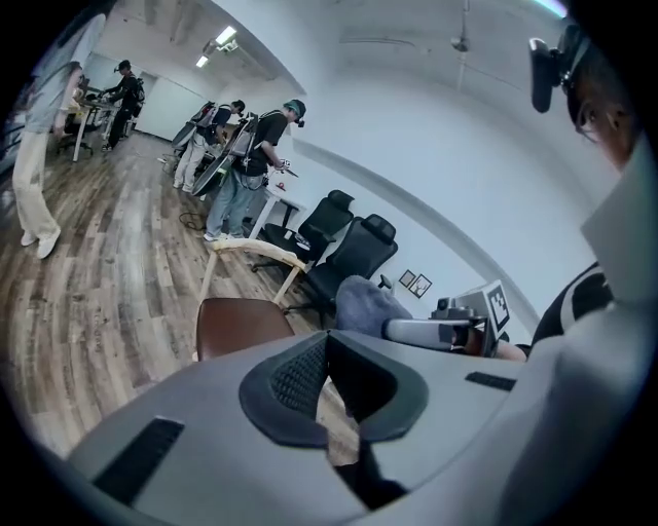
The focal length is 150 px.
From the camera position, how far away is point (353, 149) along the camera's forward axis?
1.49 m

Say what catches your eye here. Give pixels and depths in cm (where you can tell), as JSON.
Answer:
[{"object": "cloth", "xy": [364, 306]}, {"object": "seat", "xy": [241, 324], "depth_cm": 52.5}]

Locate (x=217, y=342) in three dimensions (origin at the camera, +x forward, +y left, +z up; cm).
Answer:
(40.7, 35.7, -26.9)

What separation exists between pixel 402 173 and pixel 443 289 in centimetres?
120.0

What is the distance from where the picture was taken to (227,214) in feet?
4.65

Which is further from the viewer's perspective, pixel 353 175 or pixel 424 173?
pixel 353 175

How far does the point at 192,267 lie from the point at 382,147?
2.08 m

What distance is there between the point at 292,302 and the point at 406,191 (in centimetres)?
153.3

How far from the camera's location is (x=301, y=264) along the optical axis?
2.207ft

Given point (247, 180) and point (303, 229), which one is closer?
point (247, 180)

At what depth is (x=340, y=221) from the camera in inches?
62.87

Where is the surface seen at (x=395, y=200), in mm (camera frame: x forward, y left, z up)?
(1474, -701, 615)

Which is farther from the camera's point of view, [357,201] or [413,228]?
[357,201]

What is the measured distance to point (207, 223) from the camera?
1.34 metres

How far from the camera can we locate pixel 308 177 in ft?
6.24

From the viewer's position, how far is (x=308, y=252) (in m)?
1.51

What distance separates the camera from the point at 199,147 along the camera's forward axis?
1.53 metres

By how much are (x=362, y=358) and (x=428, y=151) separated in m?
1.82
